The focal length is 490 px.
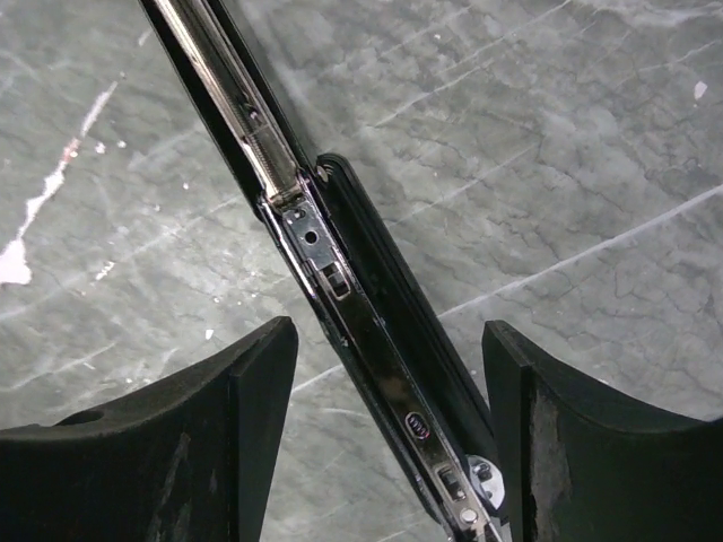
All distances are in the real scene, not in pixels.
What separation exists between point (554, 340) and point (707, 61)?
0.352 ft

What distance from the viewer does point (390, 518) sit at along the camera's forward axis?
20.4 centimetres

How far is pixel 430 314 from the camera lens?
170 millimetres

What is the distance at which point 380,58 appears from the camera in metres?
0.169

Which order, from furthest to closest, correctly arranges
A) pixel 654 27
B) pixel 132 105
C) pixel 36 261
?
pixel 36 261 → pixel 132 105 → pixel 654 27

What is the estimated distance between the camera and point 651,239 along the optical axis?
0.536 feet

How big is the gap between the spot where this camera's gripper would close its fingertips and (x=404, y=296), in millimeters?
17

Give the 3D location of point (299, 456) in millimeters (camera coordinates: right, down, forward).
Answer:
(-25, 77, 206)

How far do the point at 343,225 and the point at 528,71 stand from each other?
3.21 inches

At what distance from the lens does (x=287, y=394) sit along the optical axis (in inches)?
5.55

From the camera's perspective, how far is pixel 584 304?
0.565ft

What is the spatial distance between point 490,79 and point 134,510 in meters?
0.156

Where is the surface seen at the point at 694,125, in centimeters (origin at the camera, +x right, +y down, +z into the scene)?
(11.2, -4.9, 15.4)

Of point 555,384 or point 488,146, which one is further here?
point 488,146

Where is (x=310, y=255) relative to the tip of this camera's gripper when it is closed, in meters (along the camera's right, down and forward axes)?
(-0.024, -0.023, 0.008)

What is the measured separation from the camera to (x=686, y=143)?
155 millimetres

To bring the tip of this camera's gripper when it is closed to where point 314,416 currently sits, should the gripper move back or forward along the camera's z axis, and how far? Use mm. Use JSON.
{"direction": "forward", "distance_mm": 52}

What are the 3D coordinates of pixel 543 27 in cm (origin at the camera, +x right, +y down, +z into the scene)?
(6.1, -8.1, 15.7)

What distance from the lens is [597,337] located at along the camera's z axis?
0.173 meters

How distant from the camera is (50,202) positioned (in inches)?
8.00

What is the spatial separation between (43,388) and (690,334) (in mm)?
262

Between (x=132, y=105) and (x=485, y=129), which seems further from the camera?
(x=132, y=105)

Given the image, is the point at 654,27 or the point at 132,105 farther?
the point at 132,105

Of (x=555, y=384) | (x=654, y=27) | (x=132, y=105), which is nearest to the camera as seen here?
(x=555, y=384)

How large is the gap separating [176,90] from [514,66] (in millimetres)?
121

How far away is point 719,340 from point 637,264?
0.137 feet

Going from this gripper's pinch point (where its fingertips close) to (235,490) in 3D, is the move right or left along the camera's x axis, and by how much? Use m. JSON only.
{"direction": "left", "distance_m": 0.033}
